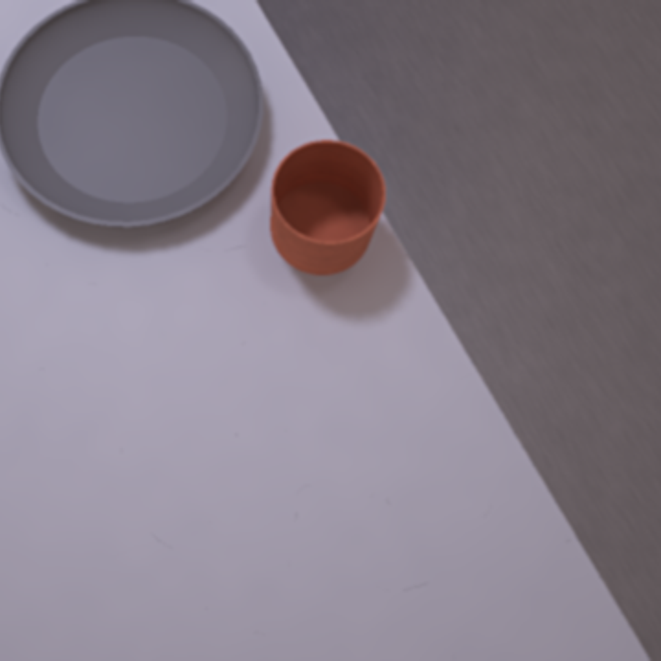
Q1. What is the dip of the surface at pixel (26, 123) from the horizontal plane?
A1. Around 30 degrees

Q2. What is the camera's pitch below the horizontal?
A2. Around 72 degrees

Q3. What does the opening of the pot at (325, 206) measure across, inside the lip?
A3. Around 10.0 cm

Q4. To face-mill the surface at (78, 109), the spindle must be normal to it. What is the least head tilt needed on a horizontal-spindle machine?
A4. Around 90 degrees

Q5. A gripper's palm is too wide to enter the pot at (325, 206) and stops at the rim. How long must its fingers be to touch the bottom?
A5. Around 7.8 cm

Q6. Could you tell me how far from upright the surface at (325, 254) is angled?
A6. Around 1 degree

